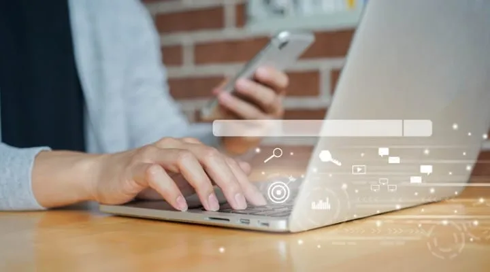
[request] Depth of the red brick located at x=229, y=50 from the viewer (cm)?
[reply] The image puts the red brick located at x=229, y=50 at a depth of 244.0 cm.
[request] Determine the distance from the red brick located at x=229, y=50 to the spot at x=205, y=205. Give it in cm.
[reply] Taking depth into account, the red brick located at x=229, y=50 and the spot at x=205, y=205 are 131.2 cm apart.
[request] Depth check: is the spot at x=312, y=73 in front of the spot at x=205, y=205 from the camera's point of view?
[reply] No.
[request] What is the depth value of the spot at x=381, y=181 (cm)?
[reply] Seen from the camera, the spot at x=381, y=181 lies at a depth of 105.9 cm.
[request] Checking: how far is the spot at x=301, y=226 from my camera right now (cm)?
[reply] Relative to the camera, the spot at x=301, y=226 sits at a depth of 105.4 cm.
